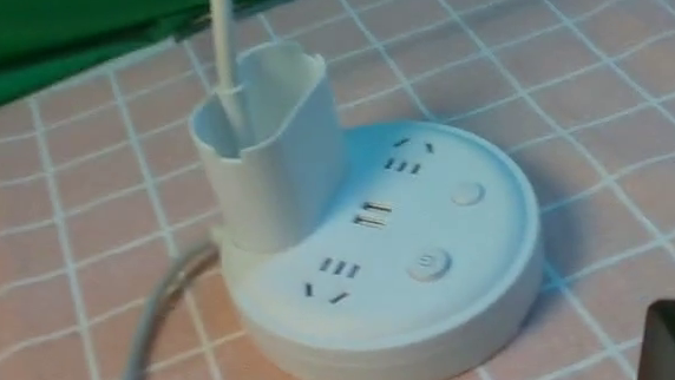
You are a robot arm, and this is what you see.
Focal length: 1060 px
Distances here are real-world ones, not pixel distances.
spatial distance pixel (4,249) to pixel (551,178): 26 centimeters
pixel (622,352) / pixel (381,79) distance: 20 centimeters
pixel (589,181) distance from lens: 47 centimeters
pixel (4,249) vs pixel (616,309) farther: Pixel (4,249)
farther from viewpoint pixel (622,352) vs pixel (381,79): Pixel (381,79)
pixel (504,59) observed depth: 54 centimeters
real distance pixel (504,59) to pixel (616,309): 17 centimeters
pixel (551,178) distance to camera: 47 centimeters
